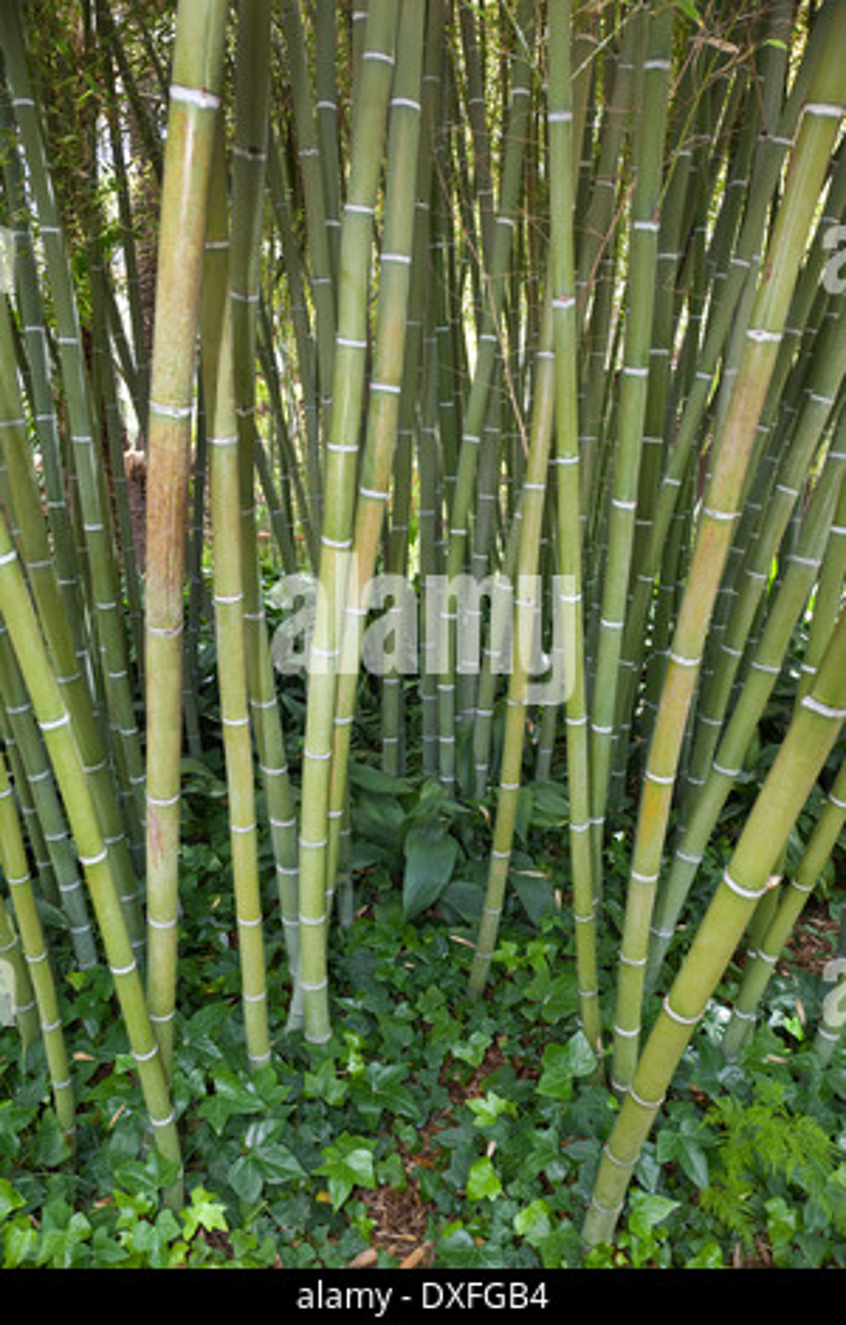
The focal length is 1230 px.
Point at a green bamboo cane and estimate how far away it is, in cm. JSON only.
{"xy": [235, 627], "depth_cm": 205.4}
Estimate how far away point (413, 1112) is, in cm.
243.7
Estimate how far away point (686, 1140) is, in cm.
233.1
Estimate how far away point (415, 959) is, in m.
2.858
